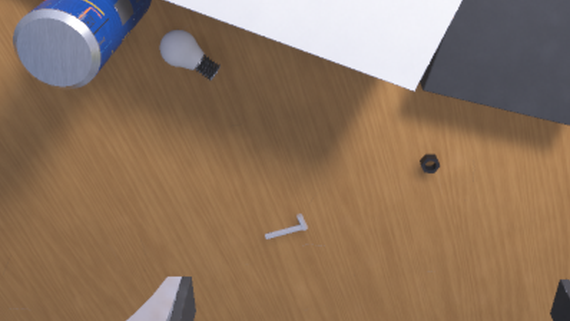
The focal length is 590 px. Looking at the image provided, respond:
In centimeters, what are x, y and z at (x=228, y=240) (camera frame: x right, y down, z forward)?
(-5.8, 8.2, 61.5)

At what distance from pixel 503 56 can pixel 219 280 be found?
0.375 meters

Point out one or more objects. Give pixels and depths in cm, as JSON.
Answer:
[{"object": "hex key", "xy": [290, 230], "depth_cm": 59.7}, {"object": "can", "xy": [79, 26], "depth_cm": 35.6}, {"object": "bulb", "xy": [186, 53], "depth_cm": 47.5}, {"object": "nut", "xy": [430, 159], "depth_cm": 53.8}]

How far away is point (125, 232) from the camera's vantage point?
61.7 cm

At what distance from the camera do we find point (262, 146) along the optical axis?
551mm

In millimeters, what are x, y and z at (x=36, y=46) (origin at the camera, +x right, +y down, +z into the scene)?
(-151, -69, 363)

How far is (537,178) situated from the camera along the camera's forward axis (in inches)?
21.74

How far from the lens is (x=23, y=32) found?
14.11 inches

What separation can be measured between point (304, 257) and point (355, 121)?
171mm

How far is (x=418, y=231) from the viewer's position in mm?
595

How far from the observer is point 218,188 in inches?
22.83

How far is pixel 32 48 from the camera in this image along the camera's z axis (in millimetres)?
364

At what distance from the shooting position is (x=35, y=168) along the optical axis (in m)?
0.579
